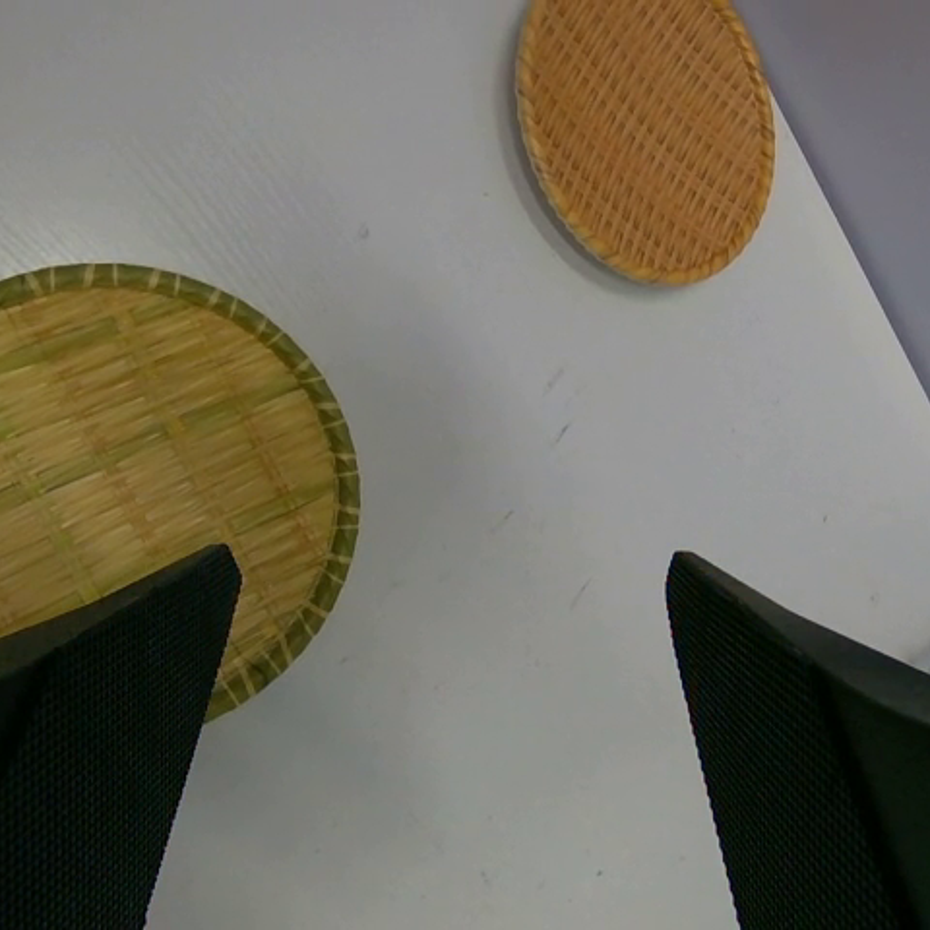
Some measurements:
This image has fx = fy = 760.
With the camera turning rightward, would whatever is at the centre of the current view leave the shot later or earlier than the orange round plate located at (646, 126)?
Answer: Earlier.
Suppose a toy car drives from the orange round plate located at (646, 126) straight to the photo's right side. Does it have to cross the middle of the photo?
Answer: No.
